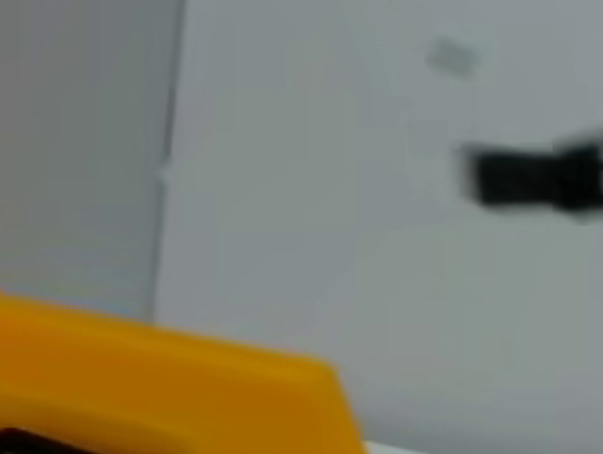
### Which is nearest the camera out of the spot at pixel (253,115) and the spot at pixel (279,373)?
spot at pixel (279,373)

### The spot at pixel (145,305) from the spot at pixel (463,321), distance in centimetres? Leave out the unit.
22.7

### the spot at pixel (299,365) or the spot at pixel (463,321) nearer to camera
spot at pixel (299,365)

### Depth estimate for the spot at pixel (294,349), please. Report lengths in centimetres. Leave out the unit.
94.2

### Guess how far the spot at pixel (145,305) is from the lens. Report lengths in centimetres. Leave out the unit.
95.5

### The spot at pixel (540,222) is how far from the camera in centimetres? Leave out the unit.
88.3

